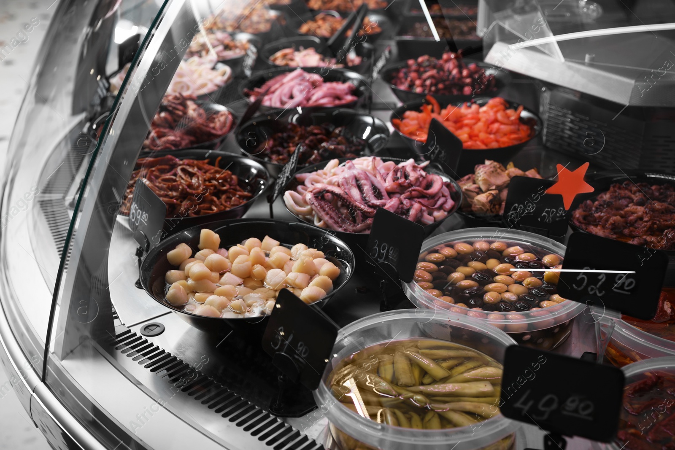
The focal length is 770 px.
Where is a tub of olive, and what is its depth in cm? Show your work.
Location: (498, 282)
Edge pixels: (419, 256), (581, 310)
Size in the image = sqrt((581 - 419)^2 + (310 - 256)^2) = 171 px
Physical size ≈ 18.1 cm
Distance from the camera = focal length * physical size / size in the image = 770 * 18.1 / 171 = 81.5 cm
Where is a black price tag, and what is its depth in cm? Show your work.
Location: (562, 394)
Edge pixels: (503, 375), (619, 411)
Size in the image = sqrt((619 - 503)^2 + (411 - 375)^2) = 121 px
Physical size ≈ 9.4 cm
Distance from the camera = focal length * physical size / size in the image = 770 * 9.4 / 121 = 59.8 cm
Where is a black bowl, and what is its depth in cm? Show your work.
Location: (231, 239)
Edge pixels: (141, 281), (346, 247)
Size in the image = sqrt((346 - 141)^2 + (281 - 247)^2) = 208 px
Physical size ≈ 23.5 cm
Distance from the camera = focal length * physical size / size in the image = 770 * 23.5 / 208 = 87.0 cm
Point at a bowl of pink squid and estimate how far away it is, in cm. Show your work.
Location: (370, 192)
Edge pixels: (283, 199), (460, 192)
Size in the image = sqrt((460 - 283)^2 + (199 - 192)^2) = 177 px
Physical size ≈ 22.2 cm
Distance from the camera = focal length * physical size / size in the image = 770 * 22.2 / 177 = 96.6 cm
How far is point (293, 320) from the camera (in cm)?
69.5
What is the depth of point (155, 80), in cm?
75.5
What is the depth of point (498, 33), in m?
1.112
